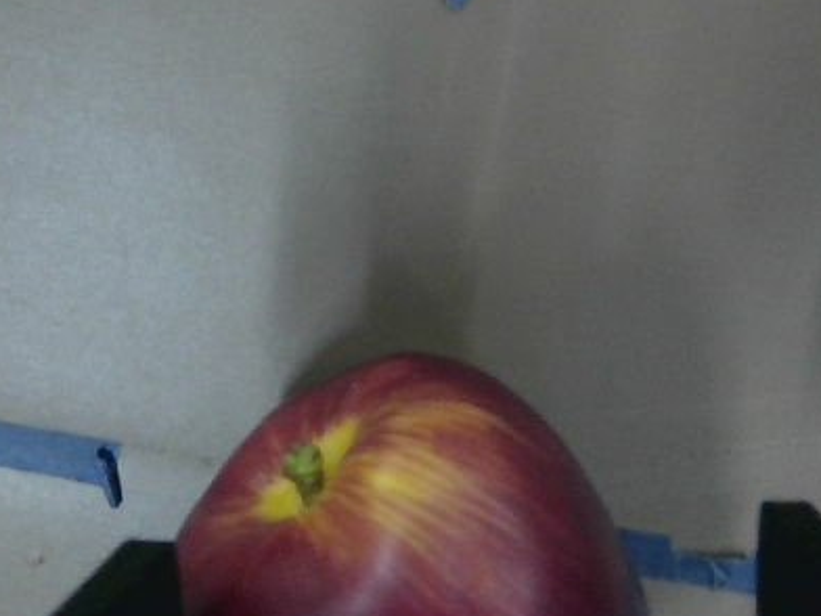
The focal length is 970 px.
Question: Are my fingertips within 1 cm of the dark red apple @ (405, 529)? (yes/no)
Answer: no

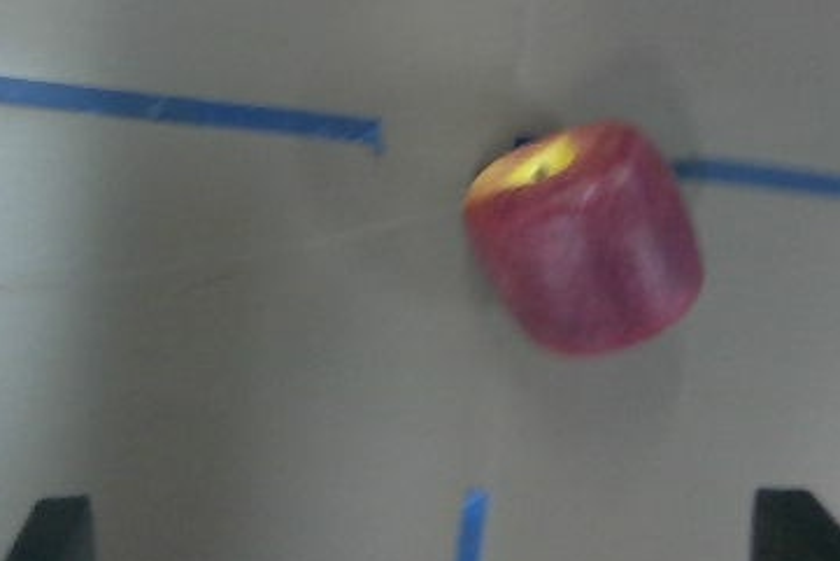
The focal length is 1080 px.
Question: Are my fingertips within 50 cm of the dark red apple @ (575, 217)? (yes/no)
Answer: yes

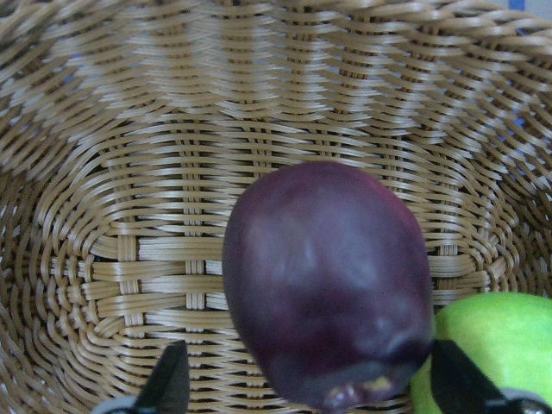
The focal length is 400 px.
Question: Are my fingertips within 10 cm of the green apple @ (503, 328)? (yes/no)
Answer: yes

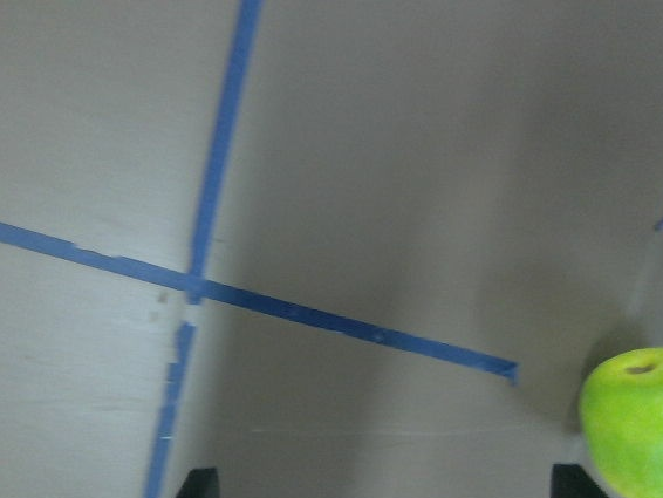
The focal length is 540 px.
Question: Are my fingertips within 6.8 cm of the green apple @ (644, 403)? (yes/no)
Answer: no

